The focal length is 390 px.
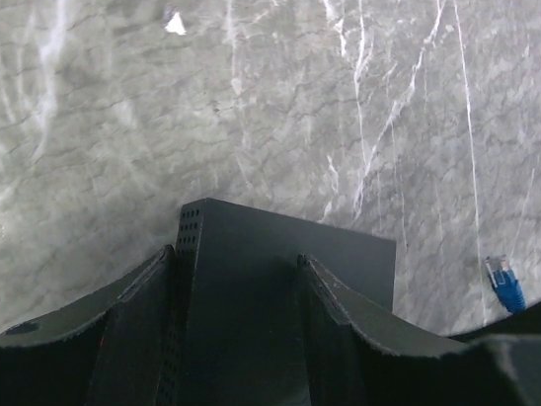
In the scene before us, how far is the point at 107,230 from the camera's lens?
140 mm

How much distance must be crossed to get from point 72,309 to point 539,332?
0.153 m

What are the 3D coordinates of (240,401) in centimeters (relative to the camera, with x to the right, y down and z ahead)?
(-1.1, 7.4, 14.1)

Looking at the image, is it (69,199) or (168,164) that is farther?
(168,164)

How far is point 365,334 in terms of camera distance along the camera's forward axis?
72mm

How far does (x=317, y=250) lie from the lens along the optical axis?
0.164m

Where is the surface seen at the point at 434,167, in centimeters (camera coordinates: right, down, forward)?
(10.4, -2.2, 24.9)

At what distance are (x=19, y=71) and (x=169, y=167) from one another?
0.062 meters

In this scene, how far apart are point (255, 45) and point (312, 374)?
14.7 cm

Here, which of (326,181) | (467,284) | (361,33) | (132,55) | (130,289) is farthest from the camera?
(467,284)

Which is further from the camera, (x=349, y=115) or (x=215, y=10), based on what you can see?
(x=349, y=115)

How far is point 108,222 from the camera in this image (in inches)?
5.55

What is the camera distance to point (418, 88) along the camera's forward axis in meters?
0.249

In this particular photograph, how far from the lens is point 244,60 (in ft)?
0.596

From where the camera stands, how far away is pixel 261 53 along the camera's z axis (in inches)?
7.37

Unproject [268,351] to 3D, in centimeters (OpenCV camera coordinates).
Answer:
(-0.1, 5.8, 14.9)

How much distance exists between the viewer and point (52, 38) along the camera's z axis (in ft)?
0.454

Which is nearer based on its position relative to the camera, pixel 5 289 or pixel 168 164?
pixel 5 289

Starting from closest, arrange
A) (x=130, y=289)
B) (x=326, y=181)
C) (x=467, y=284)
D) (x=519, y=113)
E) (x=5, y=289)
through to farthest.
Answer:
(x=130, y=289), (x=5, y=289), (x=326, y=181), (x=467, y=284), (x=519, y=113)

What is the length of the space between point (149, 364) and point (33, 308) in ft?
0.162

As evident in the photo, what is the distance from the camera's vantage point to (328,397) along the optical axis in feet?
0.295

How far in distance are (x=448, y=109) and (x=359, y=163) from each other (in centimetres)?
9.5

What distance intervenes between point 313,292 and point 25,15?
13.8 cm
